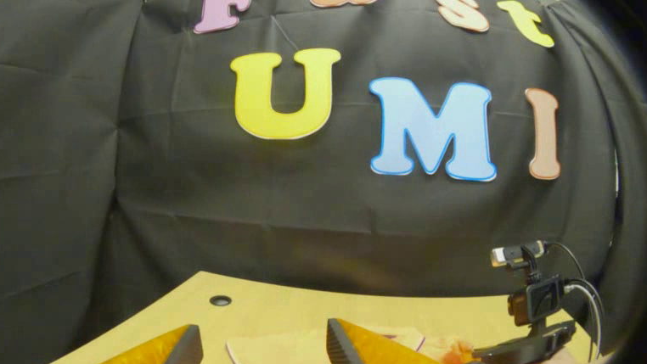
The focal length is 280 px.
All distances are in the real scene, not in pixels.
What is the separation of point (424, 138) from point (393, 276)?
458mm

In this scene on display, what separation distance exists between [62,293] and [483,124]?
155.5 cm

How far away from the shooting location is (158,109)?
34.85 inches

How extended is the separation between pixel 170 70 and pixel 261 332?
110.3 centimetres

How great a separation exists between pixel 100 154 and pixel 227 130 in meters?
0.568

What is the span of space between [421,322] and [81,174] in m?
1.233

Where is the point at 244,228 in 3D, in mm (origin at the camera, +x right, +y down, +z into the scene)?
(-243, 166, 810)

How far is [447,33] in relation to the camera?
29.49 inches

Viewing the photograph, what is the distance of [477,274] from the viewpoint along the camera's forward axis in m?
0.695

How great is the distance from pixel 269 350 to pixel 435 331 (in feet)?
1.270

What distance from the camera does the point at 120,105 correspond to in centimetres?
91.6

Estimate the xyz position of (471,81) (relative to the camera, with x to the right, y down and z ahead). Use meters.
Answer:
(0.505, -0.376, 0.740)

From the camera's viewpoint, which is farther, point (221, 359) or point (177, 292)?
point (177, 292)

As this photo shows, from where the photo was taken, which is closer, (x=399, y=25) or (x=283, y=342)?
(x=283, y=342)

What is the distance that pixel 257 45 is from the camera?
0.864 m

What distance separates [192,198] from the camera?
83.8cm

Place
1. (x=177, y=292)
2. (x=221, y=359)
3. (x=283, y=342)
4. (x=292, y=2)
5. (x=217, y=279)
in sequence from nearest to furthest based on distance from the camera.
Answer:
(x=221, y=359), (x=283, y=342), (x=177, y=292), (x=217, y=279), (x=292, y=2)

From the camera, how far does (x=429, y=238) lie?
73.1cm

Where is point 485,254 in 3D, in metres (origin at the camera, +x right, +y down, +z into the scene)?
(0.506, 0.225, 0.693)

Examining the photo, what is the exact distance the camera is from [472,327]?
51.5cm

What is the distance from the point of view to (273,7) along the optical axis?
86.8cm

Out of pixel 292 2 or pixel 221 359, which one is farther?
pixel 292 2

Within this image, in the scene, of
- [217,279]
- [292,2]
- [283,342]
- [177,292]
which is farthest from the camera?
[292,2]
